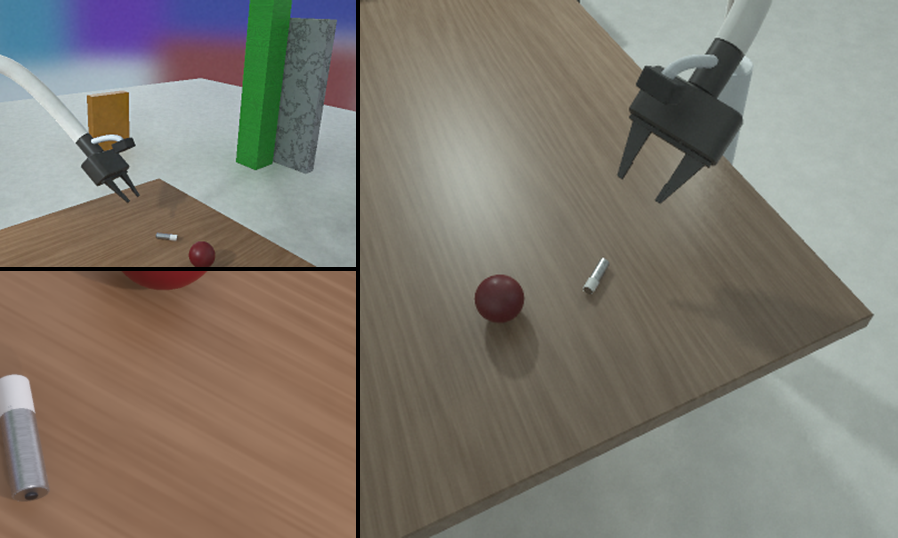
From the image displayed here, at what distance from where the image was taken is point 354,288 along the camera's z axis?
0.335 metres

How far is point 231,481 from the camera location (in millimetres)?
244

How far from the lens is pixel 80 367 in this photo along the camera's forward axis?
9.97 inches

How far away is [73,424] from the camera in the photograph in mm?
237

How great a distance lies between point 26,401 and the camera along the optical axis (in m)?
0.221

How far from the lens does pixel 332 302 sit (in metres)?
0.324

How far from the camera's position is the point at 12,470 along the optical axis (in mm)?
206

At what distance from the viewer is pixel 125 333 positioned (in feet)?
0.889

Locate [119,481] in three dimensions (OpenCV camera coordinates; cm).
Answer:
(-2.4, 3.1, 22.9)

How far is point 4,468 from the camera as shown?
8.56 inches

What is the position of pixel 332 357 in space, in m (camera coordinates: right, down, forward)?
(0.078, -0.024, 0.301)
